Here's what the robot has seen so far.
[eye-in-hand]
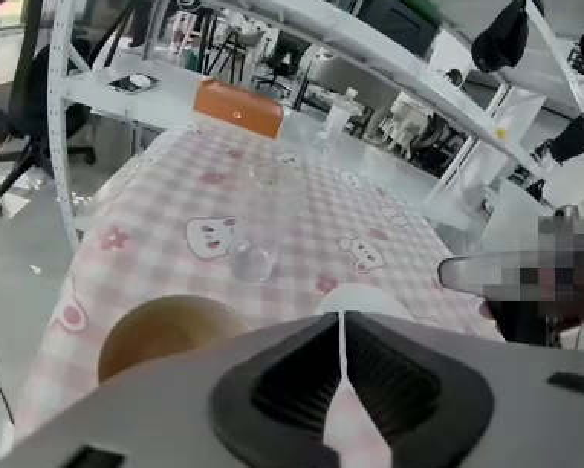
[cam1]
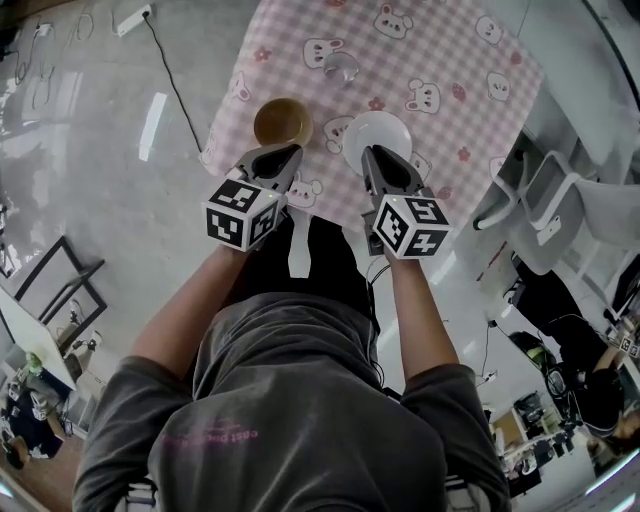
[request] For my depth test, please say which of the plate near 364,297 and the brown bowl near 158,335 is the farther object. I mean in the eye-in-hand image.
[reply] the plate
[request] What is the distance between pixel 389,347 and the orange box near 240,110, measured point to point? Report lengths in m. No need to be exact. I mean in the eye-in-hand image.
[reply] ~0.66m
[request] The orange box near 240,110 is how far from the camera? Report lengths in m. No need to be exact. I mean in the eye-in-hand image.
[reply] ~0.58m
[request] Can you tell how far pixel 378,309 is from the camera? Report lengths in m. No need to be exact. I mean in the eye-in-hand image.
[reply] ~0.31m
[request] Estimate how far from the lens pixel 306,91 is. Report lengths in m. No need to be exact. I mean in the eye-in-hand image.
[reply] ~1.27m
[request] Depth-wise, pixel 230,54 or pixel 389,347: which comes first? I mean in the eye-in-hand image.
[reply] pixel 389,347
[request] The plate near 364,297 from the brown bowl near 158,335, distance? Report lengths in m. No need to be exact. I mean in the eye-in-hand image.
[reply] ~0.25m
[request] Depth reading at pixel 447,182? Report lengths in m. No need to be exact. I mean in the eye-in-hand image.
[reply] ~1.40m
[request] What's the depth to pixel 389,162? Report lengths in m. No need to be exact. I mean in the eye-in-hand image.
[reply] ~1.06m
